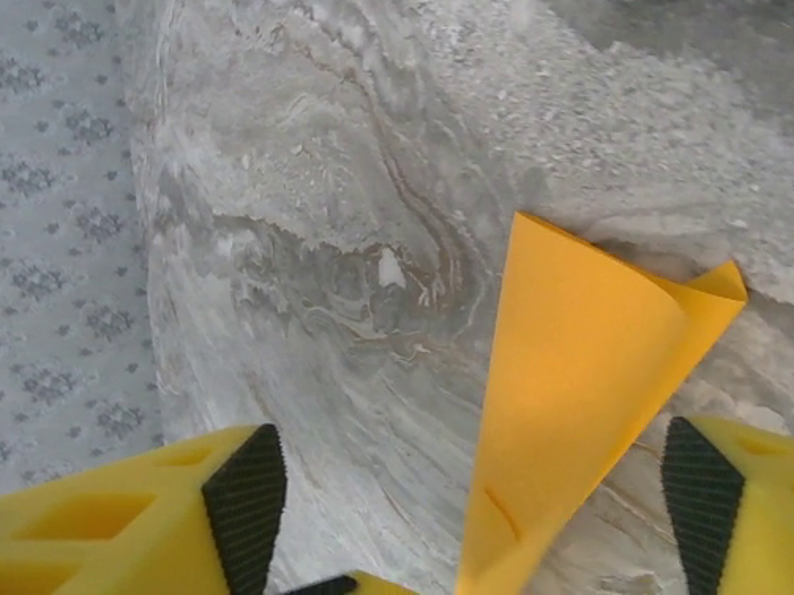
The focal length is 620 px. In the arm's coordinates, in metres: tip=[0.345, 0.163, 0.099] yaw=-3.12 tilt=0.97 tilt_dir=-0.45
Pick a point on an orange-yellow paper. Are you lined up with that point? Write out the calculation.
Orange-yellow paper: pixel (599, 338)
Where the gripper would land if it went straight down: (755, 349)
Error right in the picture ≈ -0.042 m
Error up in the picture ≈ -0.004 m
Picture right, in the arm's axes = (cos(yaw), sin(yaw)) = (cos(-3.12), sin(-3.12)) = (-1.000, -0.022)
Picture up, in the arm's axes = (-sin(yaw), cos(yaw)) = (0.022, -1.000)
Move = error right * picture right + error up * picture up = -0.042 * (-1.000, -0.022) + (-0.004) * (0.022, -1.000) = (0.042, 0.005) m
Goal = tip + move = (0.345, 0.163) + (0.042, 0.005) = (0.387, 0.168) m
Length of the move = sqrt(0.042^2 + 0.005^2) = 0.042 m
Lined up (within 0.02 m)? 0.042 >= 0.02, so no
